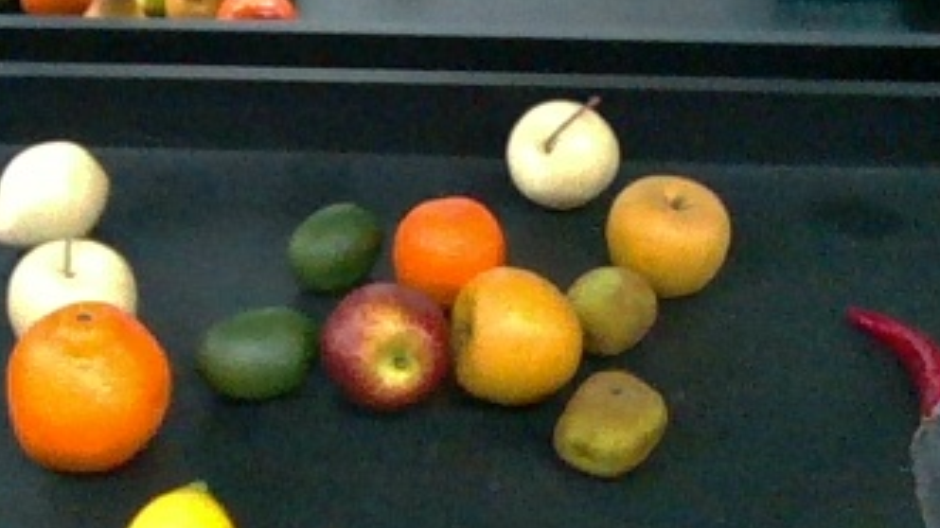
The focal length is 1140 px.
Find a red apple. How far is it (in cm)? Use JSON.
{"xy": [390, 330], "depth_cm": 68.0}
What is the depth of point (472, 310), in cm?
69.8
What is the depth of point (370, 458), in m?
0.672
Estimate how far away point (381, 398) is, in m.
0.681
